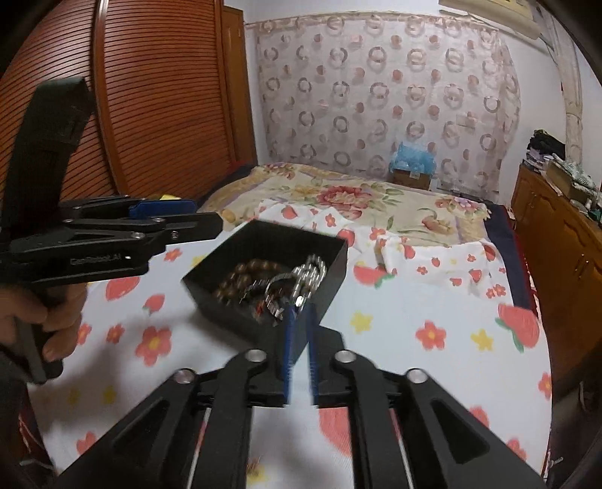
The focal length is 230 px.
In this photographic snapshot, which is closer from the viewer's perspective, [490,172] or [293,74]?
[490,172]

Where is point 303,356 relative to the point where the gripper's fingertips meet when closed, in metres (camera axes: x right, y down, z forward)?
(0.002, 0.059, 0.072)

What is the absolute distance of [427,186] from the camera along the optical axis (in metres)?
1.551

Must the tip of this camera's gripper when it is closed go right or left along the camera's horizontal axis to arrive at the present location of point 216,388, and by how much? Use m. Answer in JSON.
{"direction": "left", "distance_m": 0.030}

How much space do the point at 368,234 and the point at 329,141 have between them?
1.470m

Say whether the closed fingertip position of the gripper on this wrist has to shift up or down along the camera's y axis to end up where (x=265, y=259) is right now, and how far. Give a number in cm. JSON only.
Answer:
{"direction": "up", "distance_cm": 2.8}

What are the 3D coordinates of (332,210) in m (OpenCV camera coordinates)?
(0.130, -0.173, 0.911)

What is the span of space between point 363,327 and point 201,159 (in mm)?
1151

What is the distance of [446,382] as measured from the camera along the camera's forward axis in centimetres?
15.7

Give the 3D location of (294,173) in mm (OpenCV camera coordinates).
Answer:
(-31, -476, 1315)

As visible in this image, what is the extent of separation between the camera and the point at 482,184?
142.5 centimetres

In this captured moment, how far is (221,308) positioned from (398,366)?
0.556 ft

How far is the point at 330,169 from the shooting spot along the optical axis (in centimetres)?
207.3

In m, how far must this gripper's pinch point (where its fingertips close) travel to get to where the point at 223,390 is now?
0.074

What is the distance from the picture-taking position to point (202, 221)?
0.143 m

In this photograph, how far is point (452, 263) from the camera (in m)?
0.631

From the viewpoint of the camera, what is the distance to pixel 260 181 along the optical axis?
1.199 metres

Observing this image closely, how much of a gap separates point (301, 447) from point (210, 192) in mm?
1184

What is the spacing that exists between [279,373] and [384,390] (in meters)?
0.036

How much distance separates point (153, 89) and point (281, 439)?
3.797 ft

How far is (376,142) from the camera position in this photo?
174.3cm

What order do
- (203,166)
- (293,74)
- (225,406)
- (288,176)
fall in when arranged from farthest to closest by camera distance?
(293,74), (288,176), (203,166), (225,406)

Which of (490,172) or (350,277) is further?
(490,172)

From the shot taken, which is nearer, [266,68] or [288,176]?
[288,176]

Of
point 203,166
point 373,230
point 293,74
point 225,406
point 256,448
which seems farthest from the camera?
point 293,74

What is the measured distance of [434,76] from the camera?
3.814 feet

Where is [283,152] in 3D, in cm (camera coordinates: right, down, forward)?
(-16.2, -102.0, 217.0)
